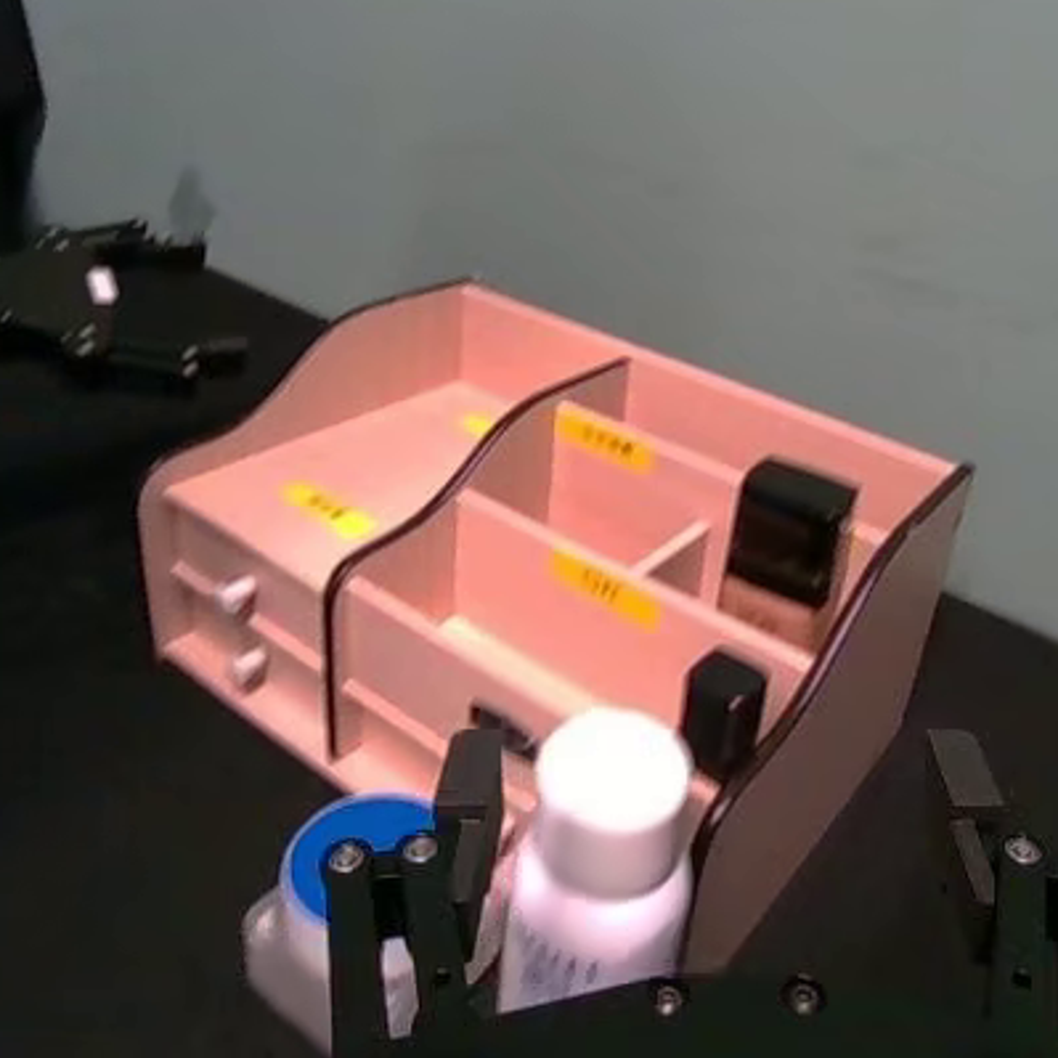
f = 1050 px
Estimate how far from the lens the white cap is. Answer: 23.6 cm
What's the grasp width for the white cap? Answer: 3.2 cm
Tell me the distance from the viewpoint to the blue lid. Answer: 32.5 cm
